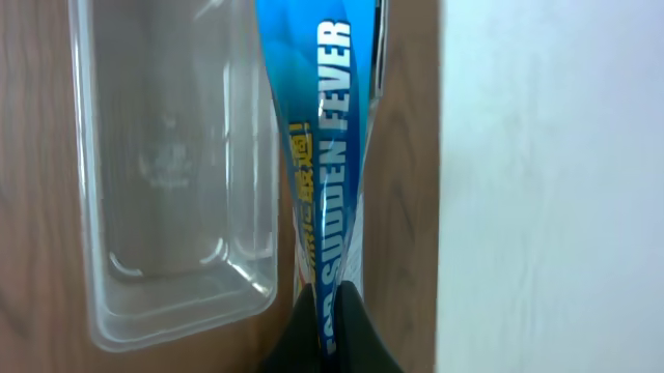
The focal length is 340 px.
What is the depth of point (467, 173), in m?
0.50
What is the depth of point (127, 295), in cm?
30.8
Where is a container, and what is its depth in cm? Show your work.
Position in the image: (178, 141)
Edges: (80, 176), (277, 165)
Size in pixels = sqrt((277 - 80)**2 + (176 - 165)**2) = 197 px
True size ~ 18.1 cm
Distance = focal length * true size / size in pixels = 340 * 18.1 / 197 = 31.2 cm
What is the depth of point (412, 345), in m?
0.56
